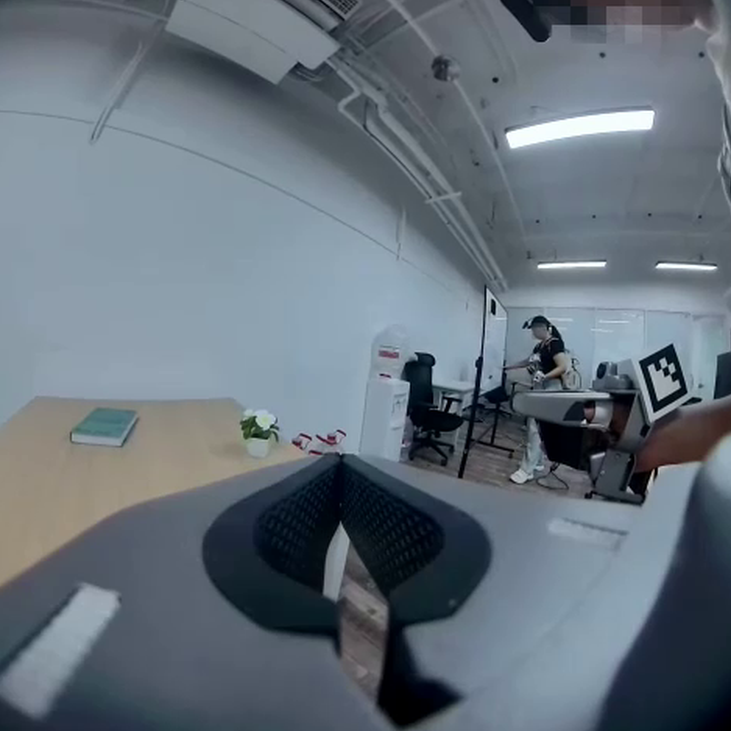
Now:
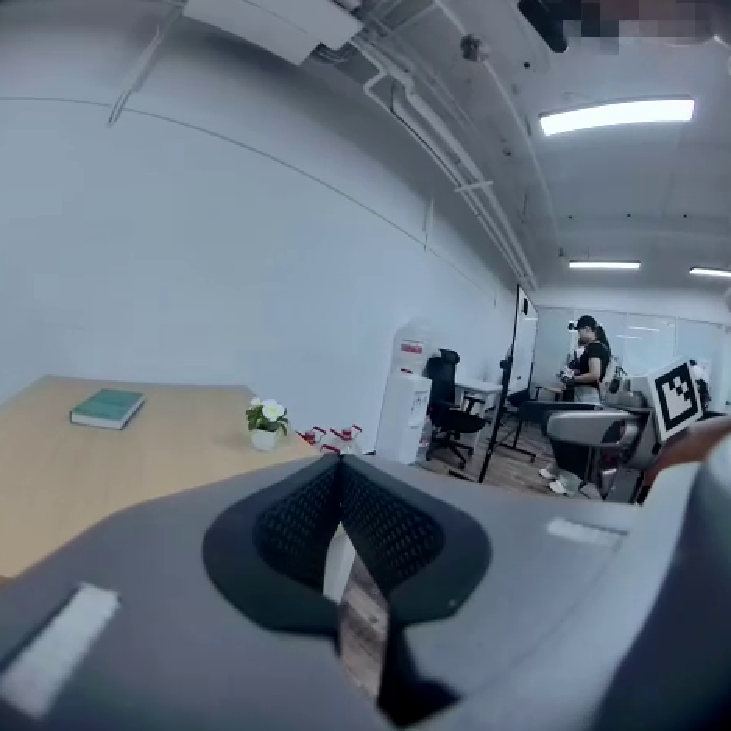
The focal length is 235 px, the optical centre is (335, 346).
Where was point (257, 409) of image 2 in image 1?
[251, 419]
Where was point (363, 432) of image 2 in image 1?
[347, 436]
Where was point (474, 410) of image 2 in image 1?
[452, 409]
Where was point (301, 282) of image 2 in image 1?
[281, 296]
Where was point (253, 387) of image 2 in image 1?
[238, 398]
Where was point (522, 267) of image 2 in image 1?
[492, 270]
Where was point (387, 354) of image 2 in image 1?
[365, 361]
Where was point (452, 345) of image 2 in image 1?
[428, 348]
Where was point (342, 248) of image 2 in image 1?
[319, 262]
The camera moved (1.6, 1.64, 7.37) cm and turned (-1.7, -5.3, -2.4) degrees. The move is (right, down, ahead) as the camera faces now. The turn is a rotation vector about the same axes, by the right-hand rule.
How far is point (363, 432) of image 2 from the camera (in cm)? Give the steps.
Match in image 1: (347, 436)
Lens distortion: small
With the camera's turn undone = (347, 436) rotated by (1.7, 5.3, 2.4) degrees = (365, 430)
Disparity in x = 365 - 363 = 2 px, too small to triangulate
Depth ≈ 190.5 cm
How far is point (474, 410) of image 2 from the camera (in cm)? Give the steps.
Match in image 1: (452, 409)
Lens distortion: too large to triangulate
Depth ≈ 235.0 cm
